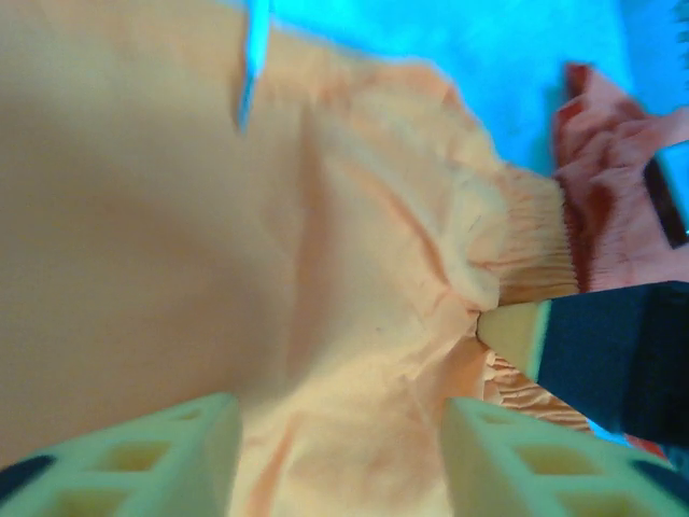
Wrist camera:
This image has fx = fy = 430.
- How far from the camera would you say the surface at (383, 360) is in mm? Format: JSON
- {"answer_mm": 174}
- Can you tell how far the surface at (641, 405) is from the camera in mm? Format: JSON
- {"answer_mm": 150}
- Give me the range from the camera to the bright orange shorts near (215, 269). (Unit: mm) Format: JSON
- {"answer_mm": 165}
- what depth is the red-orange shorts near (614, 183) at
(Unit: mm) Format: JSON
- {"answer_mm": 297}
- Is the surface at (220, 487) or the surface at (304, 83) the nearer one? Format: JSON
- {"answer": "surface at (220, 487)"}
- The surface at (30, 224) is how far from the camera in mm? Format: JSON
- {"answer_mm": 132}
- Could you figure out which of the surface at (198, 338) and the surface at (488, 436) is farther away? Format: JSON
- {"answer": "surface at (198, 338)"}
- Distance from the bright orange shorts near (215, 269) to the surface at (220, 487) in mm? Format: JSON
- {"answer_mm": 96}
